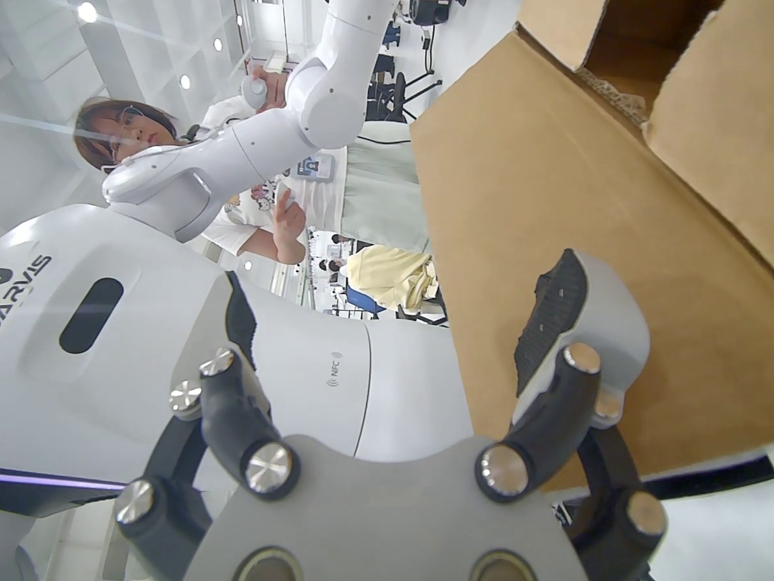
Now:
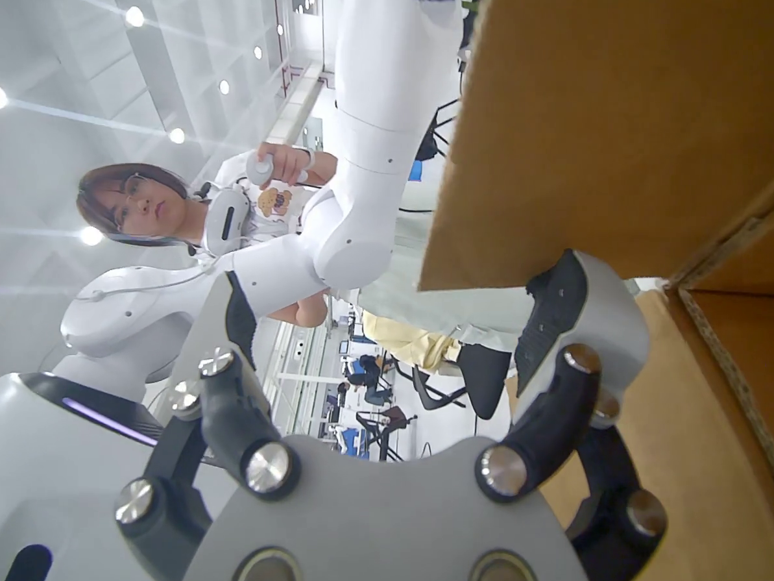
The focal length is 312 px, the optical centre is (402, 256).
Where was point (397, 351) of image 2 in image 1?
[381, 297]
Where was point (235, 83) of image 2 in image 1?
[196, 77]
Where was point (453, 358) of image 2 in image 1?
[433, 294]
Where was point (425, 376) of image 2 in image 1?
[408, 317]
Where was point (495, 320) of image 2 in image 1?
hidden
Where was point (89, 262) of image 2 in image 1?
hidden
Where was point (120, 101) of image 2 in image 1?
[79, 100]
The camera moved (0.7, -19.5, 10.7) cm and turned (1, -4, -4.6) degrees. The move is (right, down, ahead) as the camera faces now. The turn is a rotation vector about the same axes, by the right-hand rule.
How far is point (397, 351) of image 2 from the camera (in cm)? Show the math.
Match in image 1: (381, 297)
Lens distortion: small
Corrected for the turn = (381, 297) rotated by (-1, 4, 4.6) degrees = (399, 301)
Parallax in y = 301 - 351 = -50 px
Pixels from centre = 301 - 256 = 45 px
Depth = (focal length × move down - pixels from centre × move ahead) / parallax = (312 × (-19.5) - 45 × 10.7) / (-50) = (-6084 - 481.5) / (-50) = -6565.5 / (-50) = 131.3 cm
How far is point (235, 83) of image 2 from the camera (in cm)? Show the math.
Match in image 1: (196, 77)
Lens distortion: too large to triangulate
Estimated depth ≈ 492.7 cm
